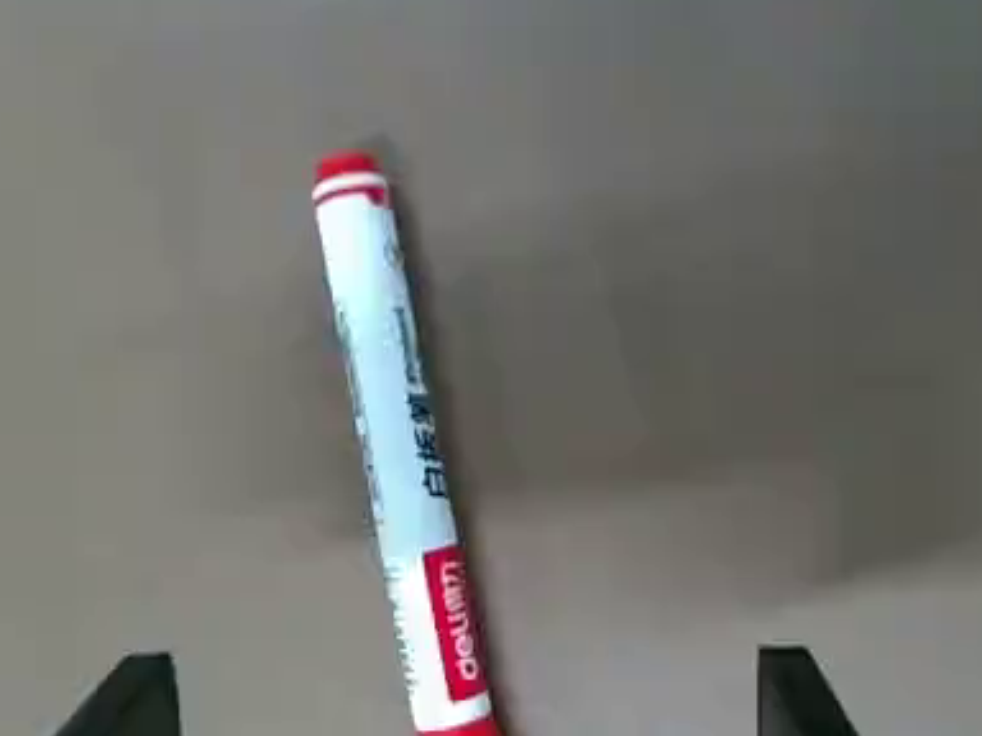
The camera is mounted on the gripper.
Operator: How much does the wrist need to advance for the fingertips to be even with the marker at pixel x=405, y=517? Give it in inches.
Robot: 1.4 inches
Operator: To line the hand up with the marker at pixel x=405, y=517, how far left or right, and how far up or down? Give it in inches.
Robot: Left: 0.6 inches, up: 0.5 inches
